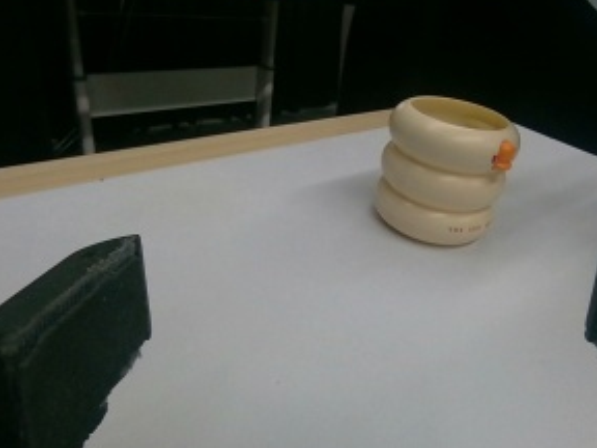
| the spot at (425, 324) camera depth | 28.6 centimetres. |
| range to the spot at (115, 426) | 20.8 centimetres. |
| camera range to the spot at (515, 380) | 25.4 centimetres. |
